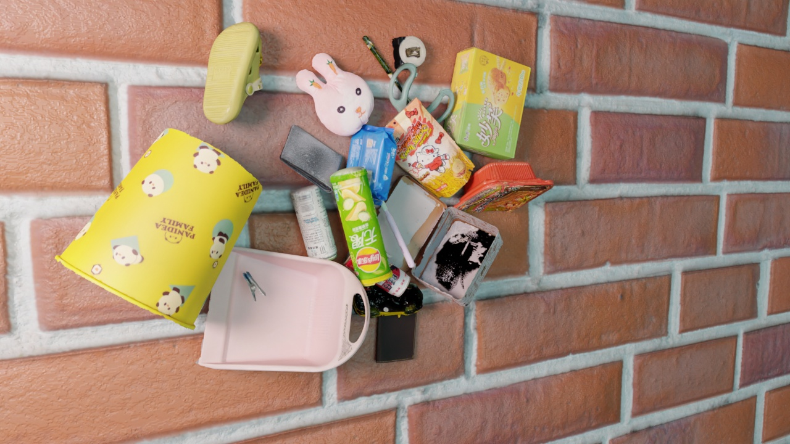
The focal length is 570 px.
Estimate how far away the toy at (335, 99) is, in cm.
109.4
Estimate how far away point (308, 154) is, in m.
1.067
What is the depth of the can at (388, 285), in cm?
114.6
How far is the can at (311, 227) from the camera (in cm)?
109.3
